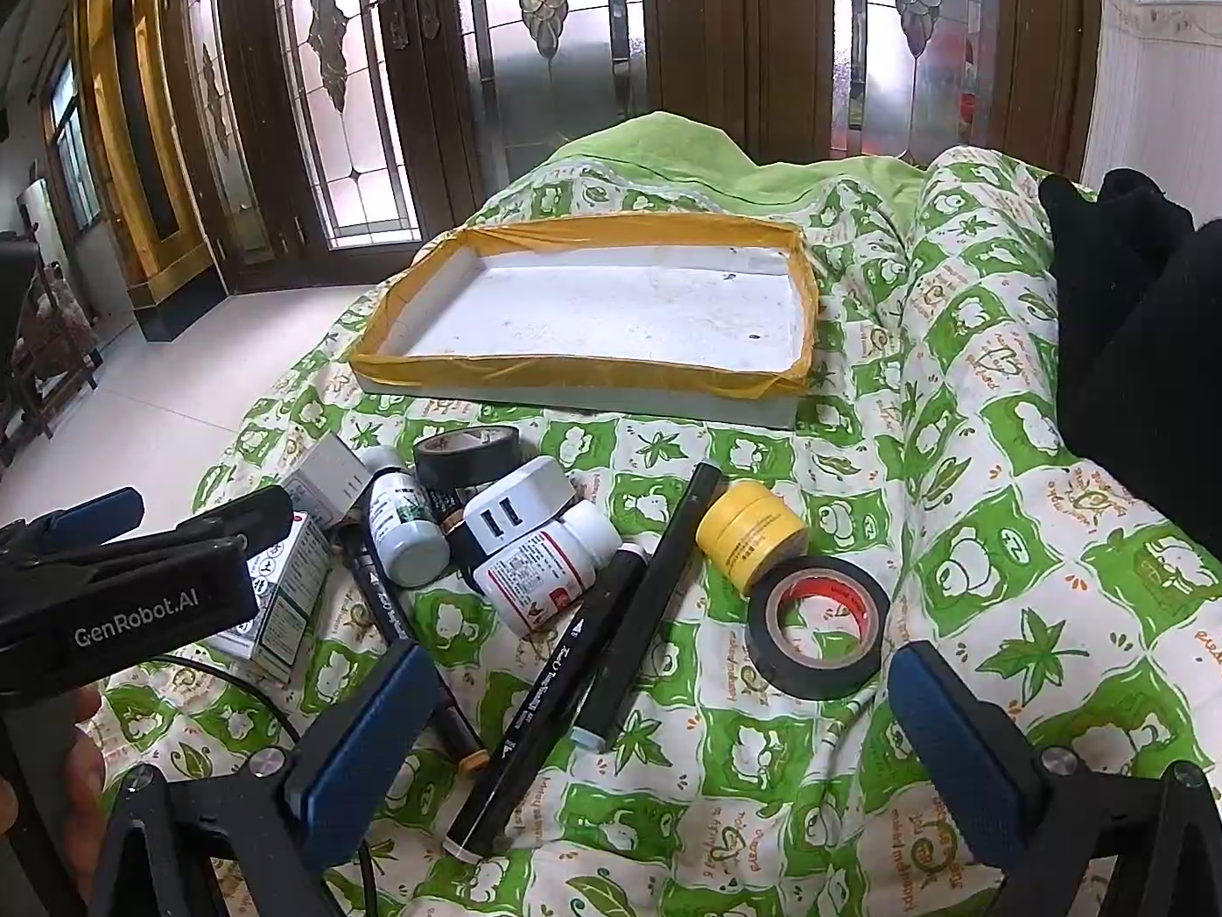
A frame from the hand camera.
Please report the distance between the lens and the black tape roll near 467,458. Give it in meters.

~0.251m

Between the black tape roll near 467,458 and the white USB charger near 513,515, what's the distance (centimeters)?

~4.9cm

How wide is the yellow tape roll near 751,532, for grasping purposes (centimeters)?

~3.9cm

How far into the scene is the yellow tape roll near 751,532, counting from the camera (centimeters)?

~21.3cm

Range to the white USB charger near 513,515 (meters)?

~0.223m

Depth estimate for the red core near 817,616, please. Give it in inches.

~8.7in

